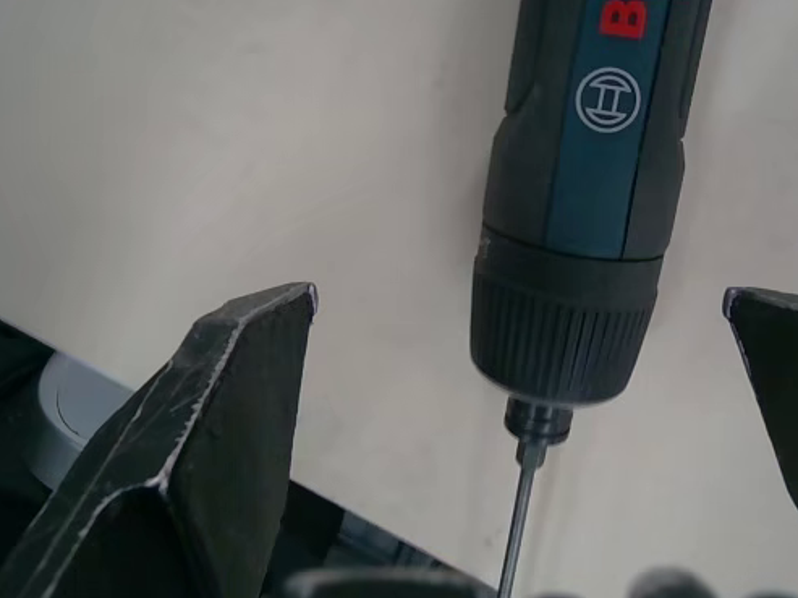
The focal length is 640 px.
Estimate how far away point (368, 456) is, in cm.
17.7
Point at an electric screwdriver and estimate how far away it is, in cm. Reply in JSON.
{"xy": [585, 179], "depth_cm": 12.0}
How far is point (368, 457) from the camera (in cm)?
17.7
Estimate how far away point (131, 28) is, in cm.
15.7
